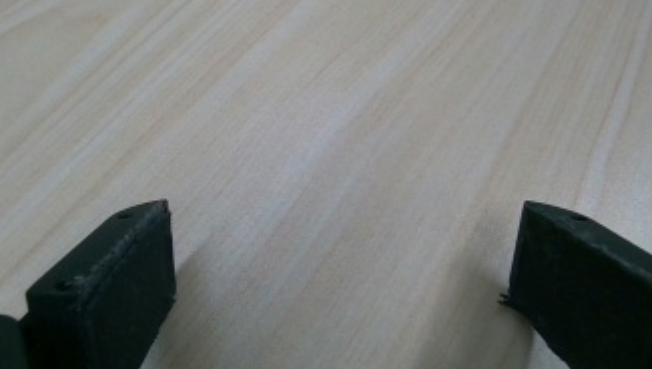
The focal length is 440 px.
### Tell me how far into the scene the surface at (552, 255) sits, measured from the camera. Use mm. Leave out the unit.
76

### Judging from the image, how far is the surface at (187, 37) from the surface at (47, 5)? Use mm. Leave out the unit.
54

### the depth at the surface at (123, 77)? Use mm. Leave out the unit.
135

